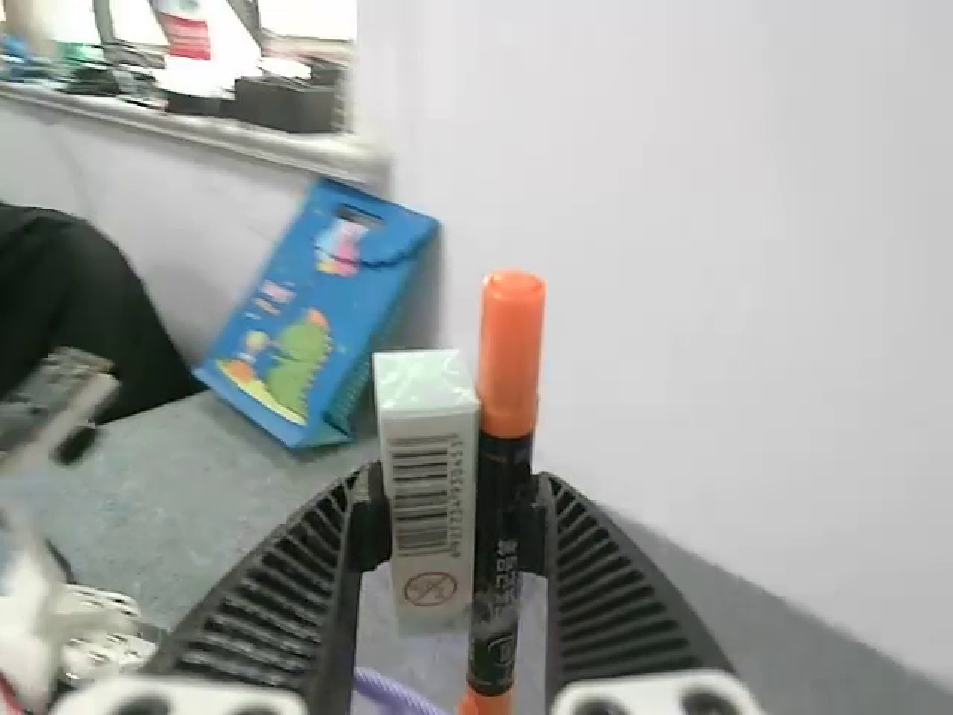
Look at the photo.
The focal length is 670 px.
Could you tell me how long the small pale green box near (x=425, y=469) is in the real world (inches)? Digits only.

2.2

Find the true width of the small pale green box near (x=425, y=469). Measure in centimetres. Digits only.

1.6

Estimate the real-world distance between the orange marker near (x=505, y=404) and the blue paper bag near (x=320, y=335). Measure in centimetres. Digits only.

61.0

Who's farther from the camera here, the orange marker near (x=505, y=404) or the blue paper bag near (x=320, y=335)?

blue paper bag

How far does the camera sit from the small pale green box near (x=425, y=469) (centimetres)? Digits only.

11.6

